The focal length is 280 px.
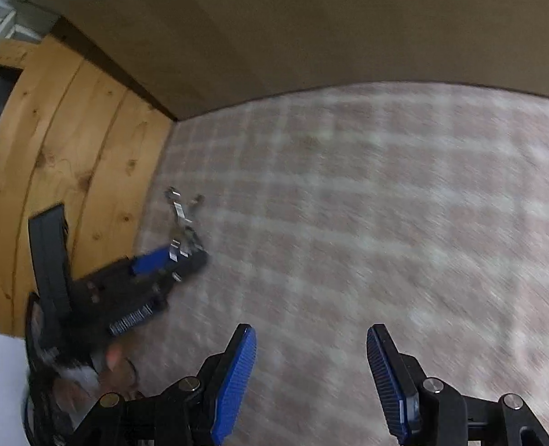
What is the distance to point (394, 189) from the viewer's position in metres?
0.174

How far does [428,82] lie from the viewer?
0.574ft

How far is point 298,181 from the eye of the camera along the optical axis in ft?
0.723

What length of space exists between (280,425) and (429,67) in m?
0.299

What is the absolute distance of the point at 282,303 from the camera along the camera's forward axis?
201mm

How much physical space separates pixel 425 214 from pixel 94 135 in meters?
0.383

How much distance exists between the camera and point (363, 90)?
207mm

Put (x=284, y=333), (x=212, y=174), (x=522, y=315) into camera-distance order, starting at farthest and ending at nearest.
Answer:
(x=212, y=174) → (x=284, y=333) → (x=522, y=315)

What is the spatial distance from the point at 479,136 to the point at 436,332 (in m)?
0.134

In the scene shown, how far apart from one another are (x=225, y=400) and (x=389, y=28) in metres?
0.231

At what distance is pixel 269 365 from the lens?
19.3 cm

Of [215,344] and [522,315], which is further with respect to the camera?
[215,344]

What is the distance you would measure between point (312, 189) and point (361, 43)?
0.409 feet

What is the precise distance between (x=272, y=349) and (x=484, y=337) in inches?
5.91

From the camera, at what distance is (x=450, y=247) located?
14.3cm

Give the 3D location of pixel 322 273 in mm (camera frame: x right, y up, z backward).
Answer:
(33, -35, -188)

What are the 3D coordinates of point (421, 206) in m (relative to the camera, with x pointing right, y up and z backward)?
(0.093, 0.012, -0.160)

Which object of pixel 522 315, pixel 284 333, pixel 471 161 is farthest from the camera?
pixel 284 333

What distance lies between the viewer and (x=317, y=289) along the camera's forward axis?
0.187 m

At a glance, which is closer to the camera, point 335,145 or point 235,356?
point 235,356

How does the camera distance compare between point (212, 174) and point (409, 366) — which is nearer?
point (409, 366)

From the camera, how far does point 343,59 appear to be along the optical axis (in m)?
0.195

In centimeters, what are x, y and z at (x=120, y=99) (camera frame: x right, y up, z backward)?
(-21.8, 17.5, -31.9)
